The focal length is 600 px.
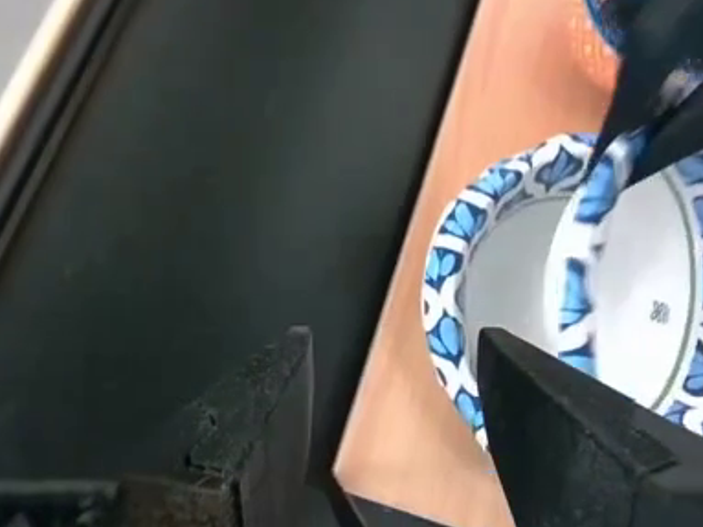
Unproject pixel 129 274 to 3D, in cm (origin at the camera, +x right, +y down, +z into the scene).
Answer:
(-13.5, 0.7, 36.0)

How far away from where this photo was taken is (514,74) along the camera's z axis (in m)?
0.37

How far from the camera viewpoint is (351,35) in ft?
1.35

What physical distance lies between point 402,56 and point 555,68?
0.337ft

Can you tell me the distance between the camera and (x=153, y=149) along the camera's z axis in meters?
0.38

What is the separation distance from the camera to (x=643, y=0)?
0.18 metres

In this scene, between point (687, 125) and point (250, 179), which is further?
point (250, 179)

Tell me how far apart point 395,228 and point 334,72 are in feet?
0.39

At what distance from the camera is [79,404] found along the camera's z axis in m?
0.34

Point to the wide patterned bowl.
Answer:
(687, 280)

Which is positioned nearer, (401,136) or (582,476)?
(582,476)

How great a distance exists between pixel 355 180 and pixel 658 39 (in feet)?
0.76

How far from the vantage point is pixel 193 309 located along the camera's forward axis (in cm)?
36.0

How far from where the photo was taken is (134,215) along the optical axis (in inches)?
14.49

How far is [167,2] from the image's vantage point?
40.2 cm

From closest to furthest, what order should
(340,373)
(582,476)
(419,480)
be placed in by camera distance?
(582,476) → (419,480) → (340,373)

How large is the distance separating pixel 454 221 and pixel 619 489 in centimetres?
23.4

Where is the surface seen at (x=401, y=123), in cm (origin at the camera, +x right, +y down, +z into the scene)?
(3.3, -9.5, 40.1)
